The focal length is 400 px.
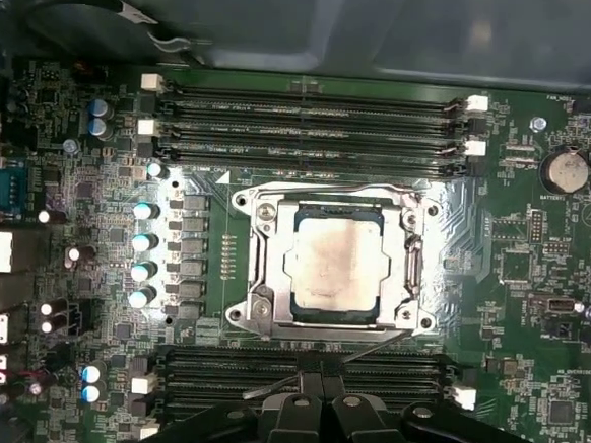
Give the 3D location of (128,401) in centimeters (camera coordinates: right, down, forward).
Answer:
(-7.6, 8.2, 18.2)

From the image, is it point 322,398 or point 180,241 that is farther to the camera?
point 180,241

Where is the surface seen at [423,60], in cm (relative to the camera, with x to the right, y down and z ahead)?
(5.7, -7.2, 17.7)

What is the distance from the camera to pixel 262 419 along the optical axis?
0.104 m

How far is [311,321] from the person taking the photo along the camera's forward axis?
0.195 m

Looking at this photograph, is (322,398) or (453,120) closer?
(322,398)

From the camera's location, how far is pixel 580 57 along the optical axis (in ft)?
0.544

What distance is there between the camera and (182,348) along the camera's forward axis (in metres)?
0.194

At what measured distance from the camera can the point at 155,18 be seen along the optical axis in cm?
15.8

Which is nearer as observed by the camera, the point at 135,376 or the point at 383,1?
the point at 383,1

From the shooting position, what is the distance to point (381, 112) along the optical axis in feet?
0.646

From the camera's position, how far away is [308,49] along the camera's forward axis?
176 mm

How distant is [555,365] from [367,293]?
109 millimetres

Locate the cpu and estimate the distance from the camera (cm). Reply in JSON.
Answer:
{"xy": [336, 264], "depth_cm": 19.1}

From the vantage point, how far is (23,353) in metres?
0.190

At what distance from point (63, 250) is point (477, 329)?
20.9 cm

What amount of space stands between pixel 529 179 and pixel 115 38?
0.207 m

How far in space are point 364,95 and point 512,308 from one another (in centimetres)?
13.2
